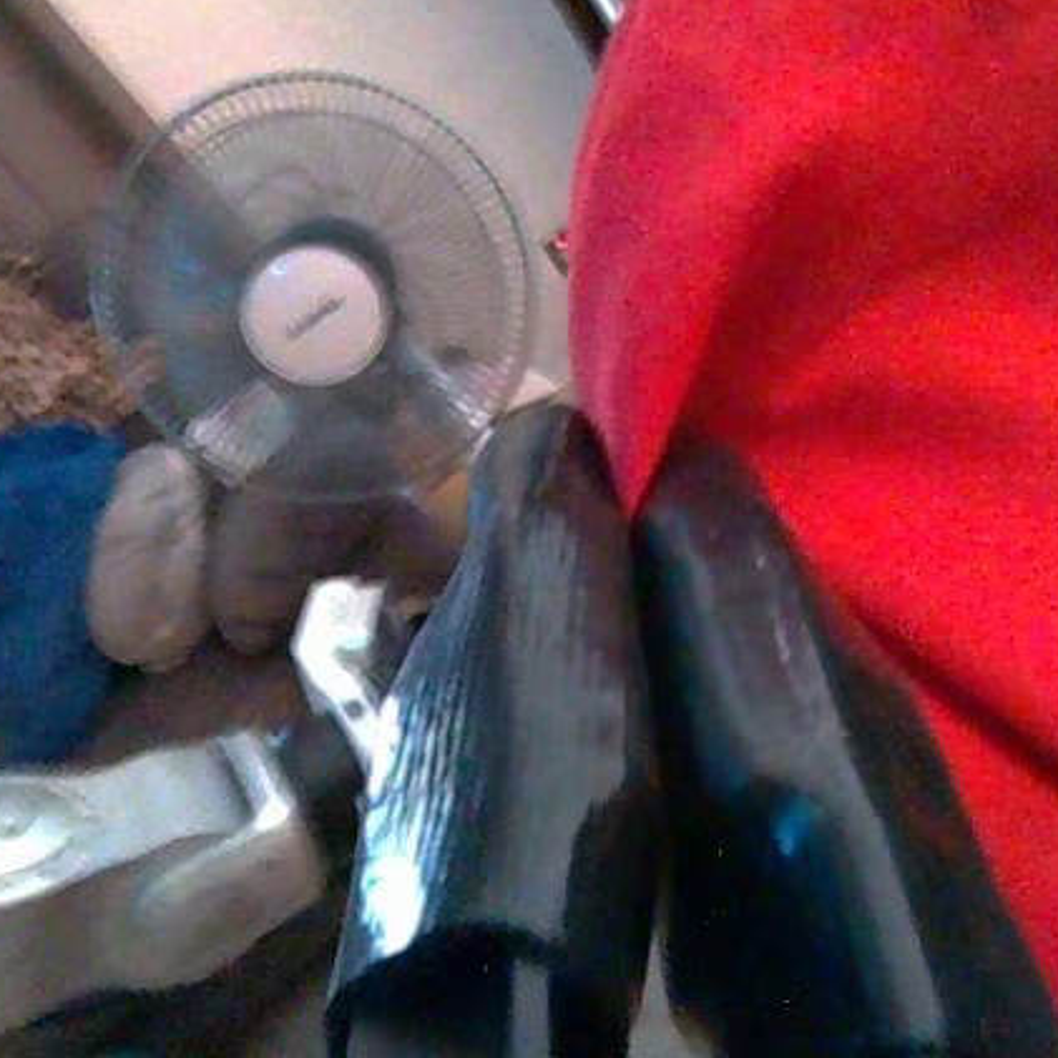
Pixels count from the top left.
The fan: how wide? (Unit: millimeters) Number only. Answer: 329
